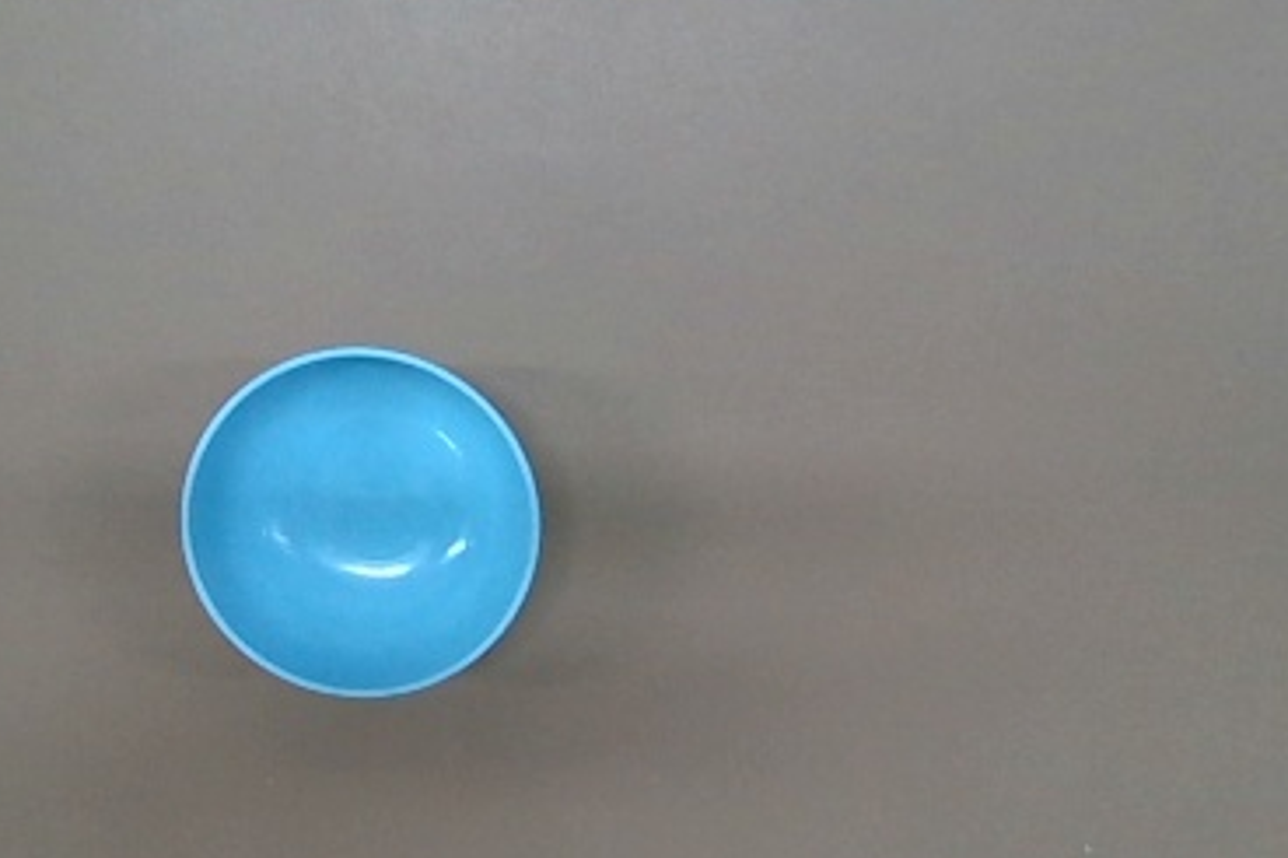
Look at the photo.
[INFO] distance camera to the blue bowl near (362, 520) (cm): 55.0
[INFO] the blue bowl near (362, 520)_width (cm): 13.7
